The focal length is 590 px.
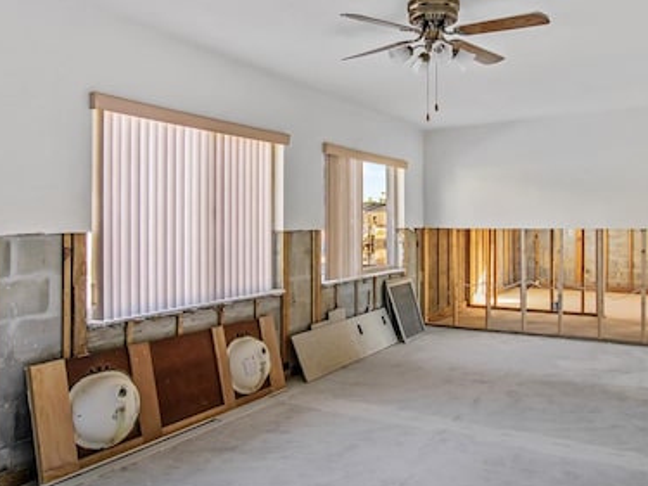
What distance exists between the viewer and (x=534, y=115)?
687cm

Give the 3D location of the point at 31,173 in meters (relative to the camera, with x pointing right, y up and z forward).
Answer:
(-1.60, 0.38, 3.20)

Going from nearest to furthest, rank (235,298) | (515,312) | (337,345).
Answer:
(235,298) < (337,345) < (515,312)

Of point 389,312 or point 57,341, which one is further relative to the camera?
point 389,312

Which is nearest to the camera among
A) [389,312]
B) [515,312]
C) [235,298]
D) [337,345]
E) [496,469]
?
[496,469]

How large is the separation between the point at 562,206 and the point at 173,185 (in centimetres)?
493

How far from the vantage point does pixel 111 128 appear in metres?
3.66

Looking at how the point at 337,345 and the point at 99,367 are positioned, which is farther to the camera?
the point at 337,345

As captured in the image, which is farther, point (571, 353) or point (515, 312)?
point (515, 312)

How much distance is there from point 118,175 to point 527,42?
2.96 metres

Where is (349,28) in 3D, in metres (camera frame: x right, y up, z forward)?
(0.17, 1.41, 3.83)

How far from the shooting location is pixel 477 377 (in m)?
5.30

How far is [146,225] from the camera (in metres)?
3.91

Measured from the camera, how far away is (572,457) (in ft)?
11.5

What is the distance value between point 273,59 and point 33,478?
3237mm

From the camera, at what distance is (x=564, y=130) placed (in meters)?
6.99

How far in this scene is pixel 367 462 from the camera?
11.3 ft

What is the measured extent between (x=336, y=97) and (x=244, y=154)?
5.17 feet

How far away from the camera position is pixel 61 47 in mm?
3319

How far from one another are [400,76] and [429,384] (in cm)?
268

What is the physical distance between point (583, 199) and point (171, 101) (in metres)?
5.08

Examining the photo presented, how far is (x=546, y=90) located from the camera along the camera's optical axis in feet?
18.5

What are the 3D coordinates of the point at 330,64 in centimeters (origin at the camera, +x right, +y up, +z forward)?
(6, 144, 470)
